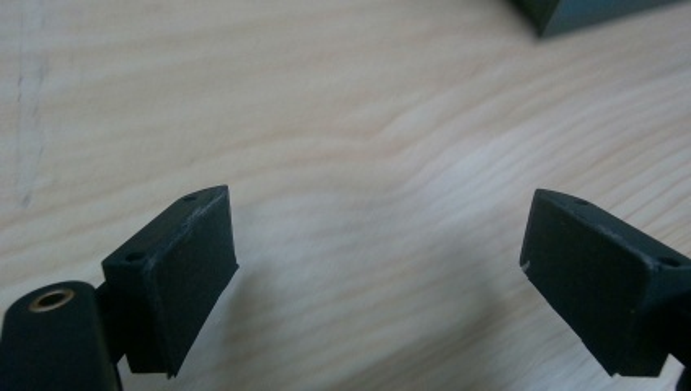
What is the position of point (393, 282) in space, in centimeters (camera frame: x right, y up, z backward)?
(1.5, -2.7, -10.9)

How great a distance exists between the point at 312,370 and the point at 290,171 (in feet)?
0.218

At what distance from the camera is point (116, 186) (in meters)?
0.125

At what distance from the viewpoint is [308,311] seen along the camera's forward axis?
0.342 ft

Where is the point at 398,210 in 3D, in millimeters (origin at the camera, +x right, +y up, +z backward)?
(18, -5, -122)

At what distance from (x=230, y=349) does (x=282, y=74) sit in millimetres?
113

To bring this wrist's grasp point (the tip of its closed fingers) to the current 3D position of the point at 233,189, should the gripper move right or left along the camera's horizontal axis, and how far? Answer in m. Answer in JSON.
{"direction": "left", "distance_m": 0.049}

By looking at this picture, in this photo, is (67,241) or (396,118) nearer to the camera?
(67,241)

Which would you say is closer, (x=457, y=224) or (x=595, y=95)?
(x=457, y=224)

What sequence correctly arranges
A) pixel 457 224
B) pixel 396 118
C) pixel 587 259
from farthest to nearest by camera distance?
pixel 396 118
pixel 457 224
pixel 587 259

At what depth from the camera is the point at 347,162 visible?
132 mm

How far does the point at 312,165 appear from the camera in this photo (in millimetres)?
131

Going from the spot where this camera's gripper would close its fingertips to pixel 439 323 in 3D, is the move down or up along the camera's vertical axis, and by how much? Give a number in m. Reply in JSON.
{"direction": "down", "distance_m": 0.030}

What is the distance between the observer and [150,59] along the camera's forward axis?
0.159 meters

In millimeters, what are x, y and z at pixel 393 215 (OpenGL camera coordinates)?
(16, -7, -121)

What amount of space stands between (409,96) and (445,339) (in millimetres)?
97

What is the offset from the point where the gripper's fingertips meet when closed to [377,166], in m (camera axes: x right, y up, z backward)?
(0.002, 0.018, -0.018)

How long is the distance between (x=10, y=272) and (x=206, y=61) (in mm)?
107

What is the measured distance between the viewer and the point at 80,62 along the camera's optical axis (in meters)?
0.157

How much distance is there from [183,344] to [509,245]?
0.325ft

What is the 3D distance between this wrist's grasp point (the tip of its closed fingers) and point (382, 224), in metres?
0.007

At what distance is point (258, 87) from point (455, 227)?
0.099 metres

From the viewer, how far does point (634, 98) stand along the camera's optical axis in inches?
6.04

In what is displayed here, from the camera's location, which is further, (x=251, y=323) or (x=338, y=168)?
(x=338, y=168)

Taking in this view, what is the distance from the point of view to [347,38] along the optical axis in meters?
0.170

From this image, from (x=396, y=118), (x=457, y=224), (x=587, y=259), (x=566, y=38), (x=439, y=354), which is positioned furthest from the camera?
(x=566, y=38)

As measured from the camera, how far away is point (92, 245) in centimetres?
11.3
